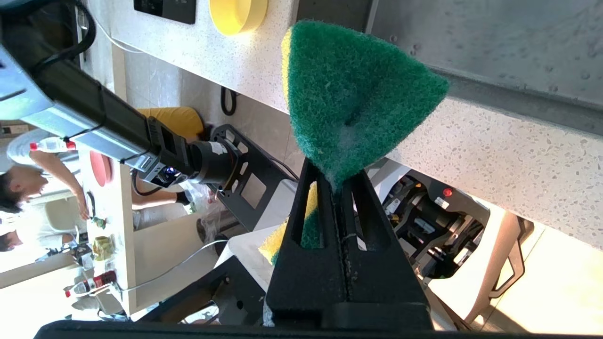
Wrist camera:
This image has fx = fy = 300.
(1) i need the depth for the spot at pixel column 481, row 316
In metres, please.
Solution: About 1.168 metres.
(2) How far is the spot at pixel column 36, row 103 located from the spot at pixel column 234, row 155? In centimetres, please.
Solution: About 36.3 centimetres.
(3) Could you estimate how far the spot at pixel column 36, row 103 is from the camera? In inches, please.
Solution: About 12.2 inches.
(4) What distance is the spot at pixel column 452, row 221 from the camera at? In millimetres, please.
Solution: About 1071 millimetres.
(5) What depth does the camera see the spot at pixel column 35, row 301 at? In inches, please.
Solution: About 126.9 inches.
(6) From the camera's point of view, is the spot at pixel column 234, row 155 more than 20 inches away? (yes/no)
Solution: Yes.
